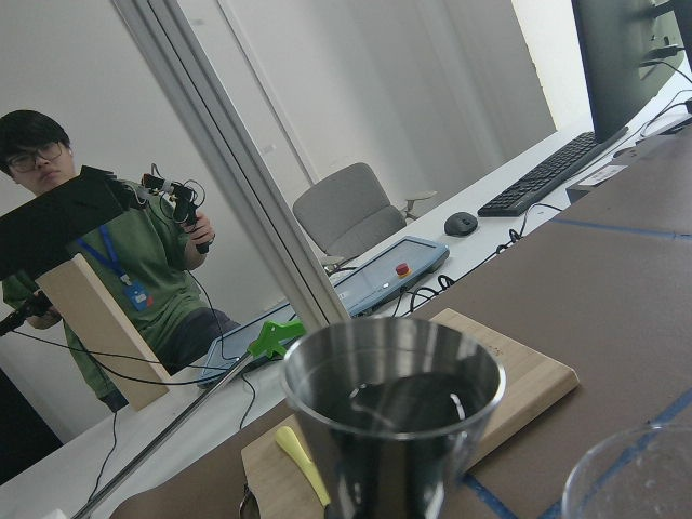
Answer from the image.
Distance of pixel (x=280, y=236) from the lens?
Answer:
65.1 cm.
Distance of pixel (x=159, y=274) from the lens?
Answer:
161.2 cm.
Distance of pixel (x=148, y=311) from the lens?
Answer:
156.1 cm.
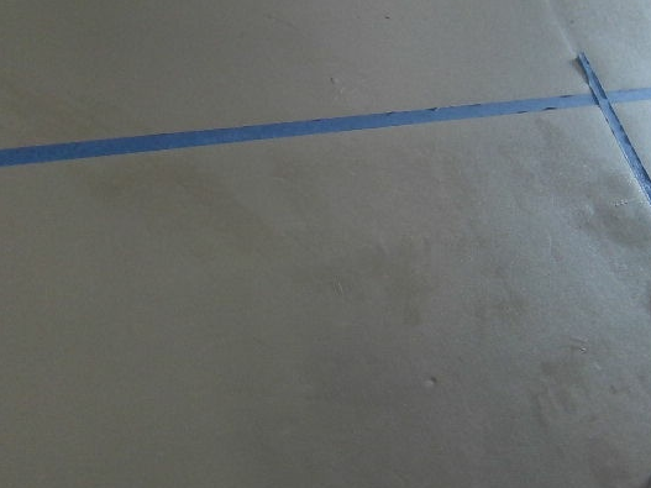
Distance of pixel (x=526, y=173) from the lens?
Answer:
36.0 cm.
Distance of pixel (x=15, y=114) from the lens?
Answer:
30.7 cm.
Distance of pixel (x=285, y=73) from the lens?
Answer:
35.3 cm.
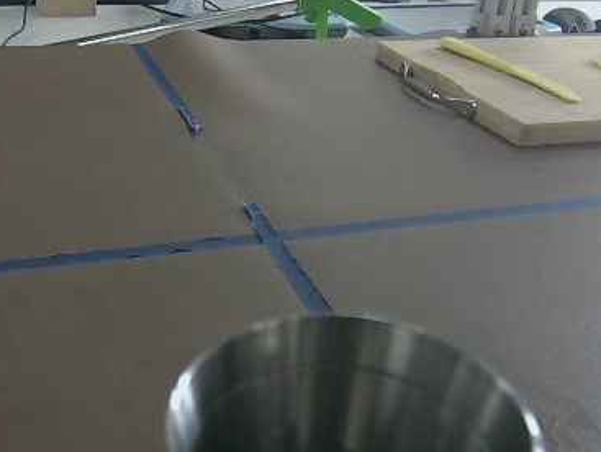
Distance of pixel (x=528, y=164) from the lens?
Answer:
50.6 cm.
Distance of pixel (x=28, y=310) from the lens?
Answer:
31.6 cm.
Distance of pixel (x=307, y=148) from the lens?
Answer:
50.6 cm.
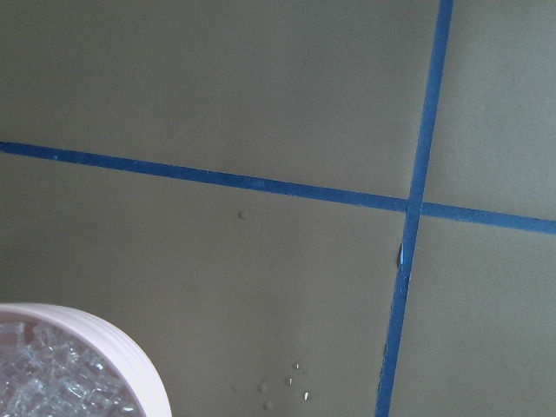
Distance of pixel (x=434, y=30) from the lens?
Answer:
30.6 cm.
Distance of pixel (x=390, y=146) from the lens?
Answer:
30.8 cm.
Distance of pixel (x=31, y=344) from the lens?
Answer:
28.5 cm.
